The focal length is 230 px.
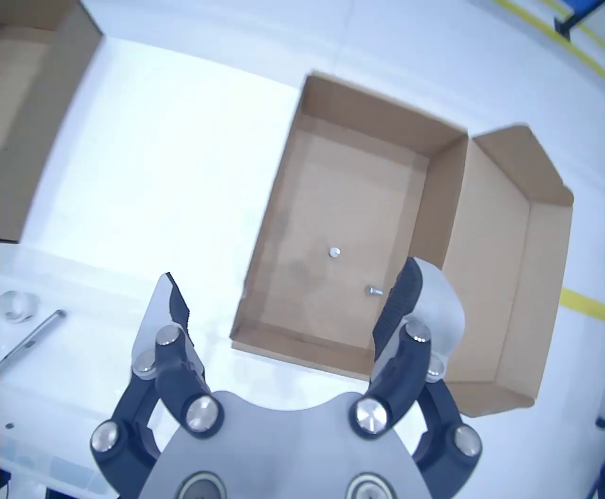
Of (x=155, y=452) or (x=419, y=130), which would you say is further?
(x=419, y=130)

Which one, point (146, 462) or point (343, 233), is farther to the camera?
point (343, 233)

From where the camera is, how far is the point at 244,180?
1.026 ft

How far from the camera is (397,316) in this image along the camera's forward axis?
0.09 metres

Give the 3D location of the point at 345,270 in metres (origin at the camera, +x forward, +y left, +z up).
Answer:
(0.317, -0.072, -0.018)

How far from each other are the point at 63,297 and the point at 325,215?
1.178 feet

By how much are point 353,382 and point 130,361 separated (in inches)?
11.81

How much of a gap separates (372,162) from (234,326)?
289 millimetres

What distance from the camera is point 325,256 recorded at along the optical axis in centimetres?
31.4

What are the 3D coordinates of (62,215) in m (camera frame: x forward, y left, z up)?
(0.287, 0.307, 0.060)

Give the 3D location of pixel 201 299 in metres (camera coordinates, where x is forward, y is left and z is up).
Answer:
(0.303, 0.122, -0.055)

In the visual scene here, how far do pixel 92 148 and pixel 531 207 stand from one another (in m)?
0.67

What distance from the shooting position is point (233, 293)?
0.31m

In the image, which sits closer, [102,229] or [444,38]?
[102,229]

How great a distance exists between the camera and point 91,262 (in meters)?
0.29

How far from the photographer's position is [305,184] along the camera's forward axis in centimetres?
31.1

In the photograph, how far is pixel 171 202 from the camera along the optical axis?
0.30 m

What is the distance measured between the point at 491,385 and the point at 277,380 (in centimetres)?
31.5

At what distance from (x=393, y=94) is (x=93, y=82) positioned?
44.9 centimetres

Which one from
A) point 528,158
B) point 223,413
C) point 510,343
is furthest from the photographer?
point 510,343

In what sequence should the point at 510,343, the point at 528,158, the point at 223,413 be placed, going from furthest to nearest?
the point at 510,343, the point at 528,158, the point at 223,413

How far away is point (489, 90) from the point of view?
35.7 centimetres

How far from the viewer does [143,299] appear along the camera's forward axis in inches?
11.66
